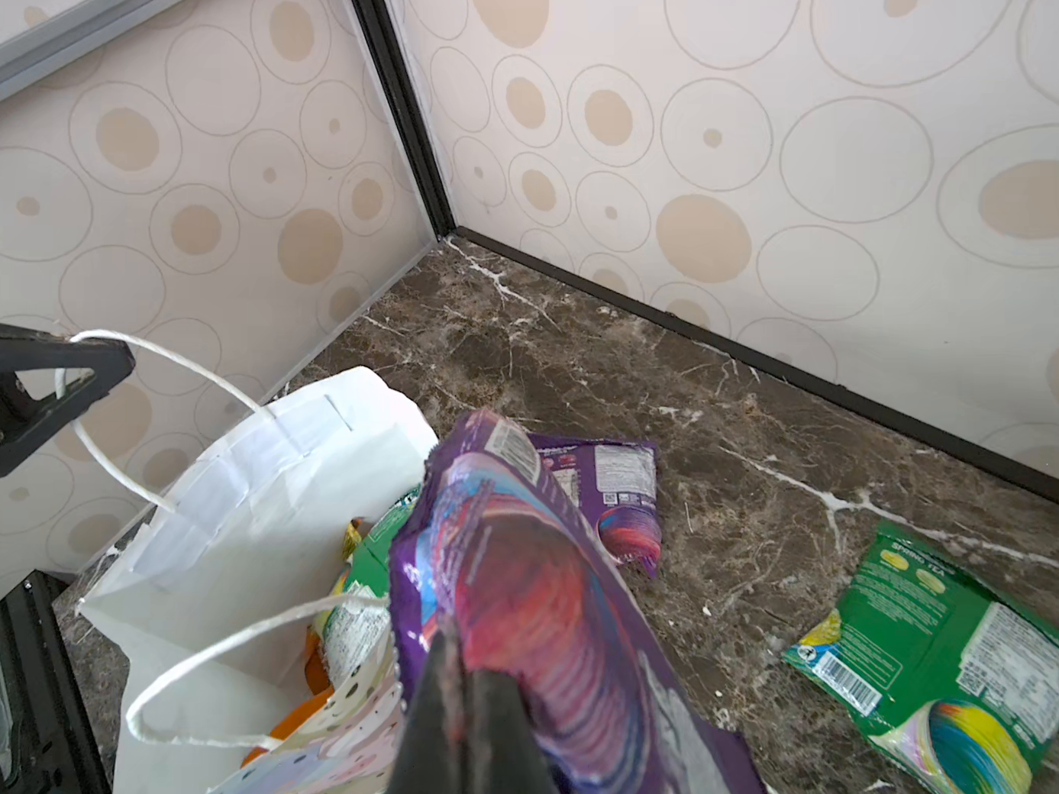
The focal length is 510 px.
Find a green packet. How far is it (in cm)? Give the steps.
Pixel: (939, 653)
Opposite edges: (887, 756), (996, 598)
Span in the image = √((996 - 887)² + (756 - 598)²) = 192 px
True span ≈ 13.7 cm
Distance = focal length · true span / span in the image = 510 · 13.7 / 192 = 36.4 cm
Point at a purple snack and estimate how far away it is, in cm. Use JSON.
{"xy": [527, 605], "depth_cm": 9.9}
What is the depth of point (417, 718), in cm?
7.1
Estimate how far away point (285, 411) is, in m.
0.334
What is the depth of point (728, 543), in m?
0.462
